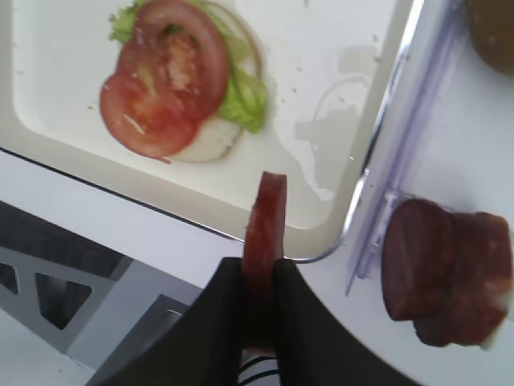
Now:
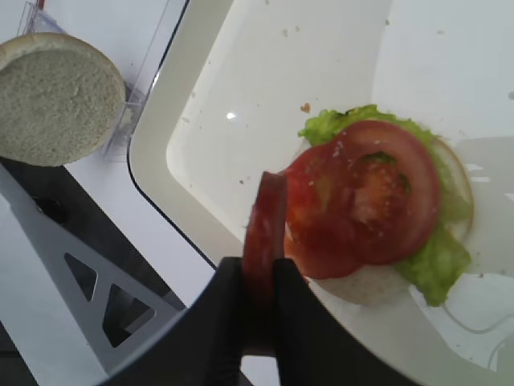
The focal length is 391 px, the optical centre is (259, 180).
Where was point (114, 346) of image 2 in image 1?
[61, 328]
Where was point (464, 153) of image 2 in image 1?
[238, 7]
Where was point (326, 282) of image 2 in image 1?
[182, 155]
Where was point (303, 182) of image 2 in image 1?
[129, 78]
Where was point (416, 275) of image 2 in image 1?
[230, 112]
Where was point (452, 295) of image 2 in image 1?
[272, 124]
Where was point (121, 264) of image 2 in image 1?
[38, 253]
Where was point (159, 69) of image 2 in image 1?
out of view
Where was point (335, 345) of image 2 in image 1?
on the gripper
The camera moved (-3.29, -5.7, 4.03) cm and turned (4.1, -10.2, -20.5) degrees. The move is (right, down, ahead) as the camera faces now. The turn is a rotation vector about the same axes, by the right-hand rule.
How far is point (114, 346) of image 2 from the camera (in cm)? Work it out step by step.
In image 1: (61, 328)
Lens distortion: small
With the camera's turn undone = (61, 328) rotated by (-4.1, 10.2, 20.5) degrees = (97, 284)
Shift in y = 284 - 346 = -62 px
Pixels from centre = 284 - 180 = 104 px
Depth = (focal length · move down - pixels from centre · move ahead) / shift = (391 · (-5.7) - 104 · 4.03) / (-62) = (-2228.7 - 419.12) / (-62) = -2647.82 / (-62) = 42.7 cm
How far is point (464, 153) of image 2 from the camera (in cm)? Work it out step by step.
In image 1: (238, 7)
Lens distortion: small
With the camera's turn undone = (238, 7) rotated by (-4.1, 10.2, 20.5) degrees = (363, 52)
Shift in x = 363 - 464 = -101 px
Pixels from centre = 363 - 259 = 104 px
Depth = (focal length · move right - pixels from centre · move ahead) / shift = (391 · (-3.29) - 104 · 4.03) / (-101) = (-1286.39 - 419.12) / (-101) = -1705.51 / (-101) = 16.9 cm
